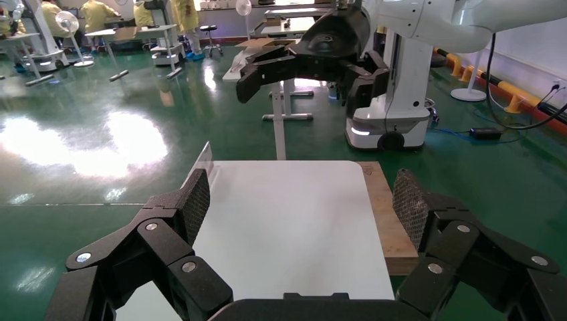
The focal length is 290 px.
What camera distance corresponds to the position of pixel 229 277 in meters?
0.607

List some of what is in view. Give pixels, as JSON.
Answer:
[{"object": "table", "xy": [287, 221]}, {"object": "wooden board", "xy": [388, 221]}]

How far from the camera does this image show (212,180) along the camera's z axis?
88.5cm
